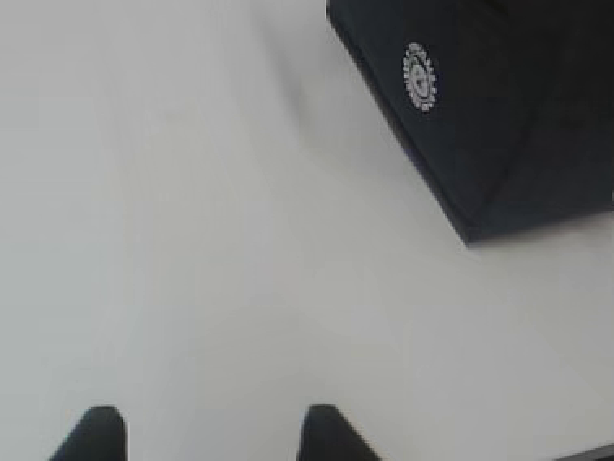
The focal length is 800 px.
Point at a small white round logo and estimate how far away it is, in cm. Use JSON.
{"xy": [423, 75], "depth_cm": 41.6}
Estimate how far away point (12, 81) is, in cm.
51.6
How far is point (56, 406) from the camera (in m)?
0.378
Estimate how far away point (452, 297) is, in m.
0.403
